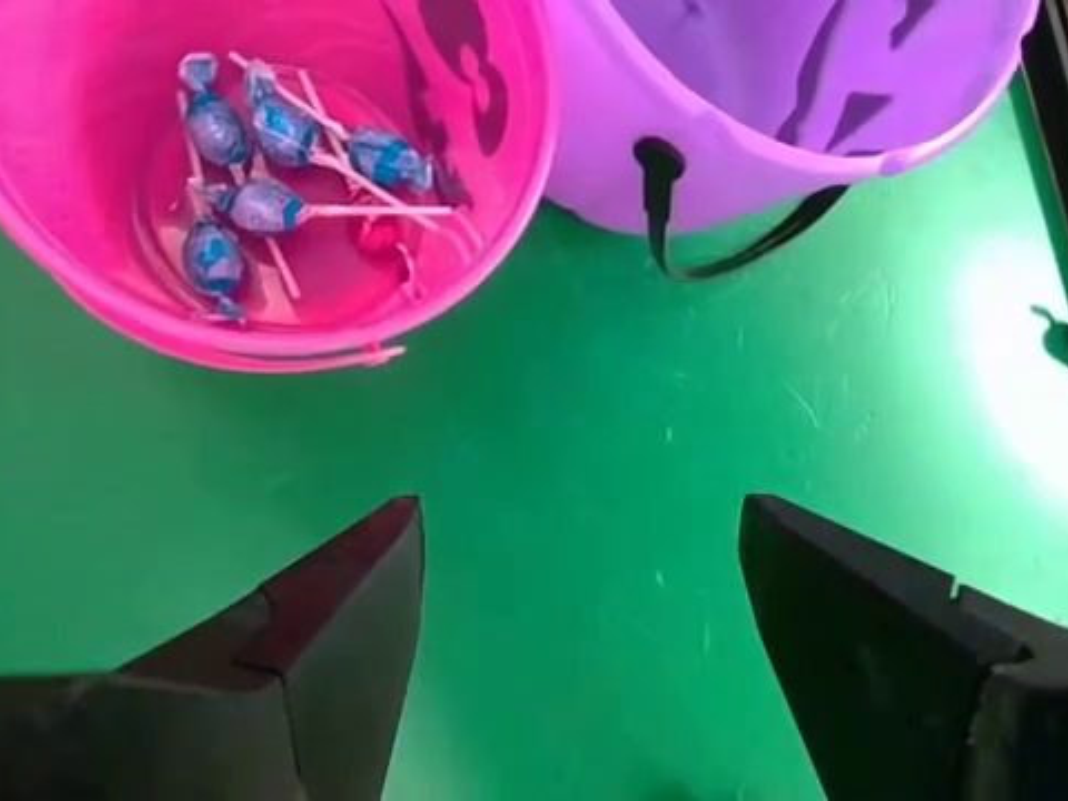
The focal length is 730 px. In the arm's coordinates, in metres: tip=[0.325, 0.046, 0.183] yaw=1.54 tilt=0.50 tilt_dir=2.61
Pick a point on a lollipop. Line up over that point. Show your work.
Lollipop: pixel (219, 141)
Where the gripper would land: (429, 485)
Offset right in the picture ≈ -0.081 m
Offset up in the picture ≈ 0.124 m
Picture right, in the arm's axes = (cos(yaw), sin(yaw)) = (cos(1.54), sin(1.54)) = (0.031, 1.000)
Picture up, in the arm's axes = (-sin(yaw), cos(yaw)) = (-1.000, 0.031)
Move = offset right × picture right + offset up × picture up = -0.081 × (0.031, 1.000) + 0.124 × (-1.000, 0.031) = (-0.127, -0.077) m
Goal = tip + move = (0.325, 0.046) + (-0.127, -0.077) = (0.198, -0.031) m
Distance to move = √((-0.127)² + (-0.077)²) = 0.149 m
Lined up before the move (within 0.02 m)? 0.149 ≥ 0.02, so no
